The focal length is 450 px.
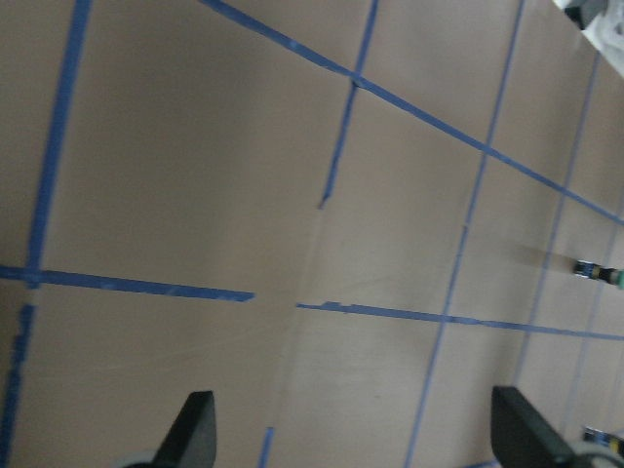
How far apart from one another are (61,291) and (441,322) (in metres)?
0.470

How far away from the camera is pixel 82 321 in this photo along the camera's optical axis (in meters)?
0.353

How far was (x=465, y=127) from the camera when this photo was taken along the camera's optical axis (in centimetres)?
57.6

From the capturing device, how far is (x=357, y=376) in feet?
1.799

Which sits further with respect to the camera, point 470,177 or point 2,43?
point 470,177

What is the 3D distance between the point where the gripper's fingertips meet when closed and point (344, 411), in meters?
0.418

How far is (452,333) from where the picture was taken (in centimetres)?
64.8

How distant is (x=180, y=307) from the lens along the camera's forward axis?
0.399m

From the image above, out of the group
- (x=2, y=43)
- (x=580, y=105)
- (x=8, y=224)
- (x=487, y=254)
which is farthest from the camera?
(x=580, y=105)

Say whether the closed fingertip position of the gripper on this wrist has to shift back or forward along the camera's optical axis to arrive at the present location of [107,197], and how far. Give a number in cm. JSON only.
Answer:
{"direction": "forward", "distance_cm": 18.7}

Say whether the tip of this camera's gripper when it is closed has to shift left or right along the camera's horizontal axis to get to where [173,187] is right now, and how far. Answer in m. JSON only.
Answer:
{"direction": "left", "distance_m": 0.130}

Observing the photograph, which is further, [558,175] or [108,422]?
[558,175]

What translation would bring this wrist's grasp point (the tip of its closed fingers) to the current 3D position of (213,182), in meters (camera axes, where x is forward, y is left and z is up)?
(0.233, 0.101, 0.104)

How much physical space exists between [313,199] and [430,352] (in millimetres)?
304

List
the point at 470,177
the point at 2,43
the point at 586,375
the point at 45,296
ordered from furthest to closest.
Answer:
the point at 586,375 > the point at 470,177 > the point at 45,296 > the point at 2,43

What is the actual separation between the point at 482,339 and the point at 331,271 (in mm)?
337

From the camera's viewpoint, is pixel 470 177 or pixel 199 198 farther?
pixel 470 177

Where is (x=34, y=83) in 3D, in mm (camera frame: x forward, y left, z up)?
(306, 190, 104)

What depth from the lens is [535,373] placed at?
0.814 meters

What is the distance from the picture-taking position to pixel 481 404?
0.728 metres

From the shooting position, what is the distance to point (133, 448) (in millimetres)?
399

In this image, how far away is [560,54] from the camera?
667 millimetres

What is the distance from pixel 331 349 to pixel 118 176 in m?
0.296

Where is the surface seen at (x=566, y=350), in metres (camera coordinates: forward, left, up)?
(0.872, -0.487, -0.221)

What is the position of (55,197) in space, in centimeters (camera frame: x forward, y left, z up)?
(32.6, 18.8, 2.8)

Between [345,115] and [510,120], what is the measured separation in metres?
0.292

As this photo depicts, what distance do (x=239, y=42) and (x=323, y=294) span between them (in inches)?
10.37
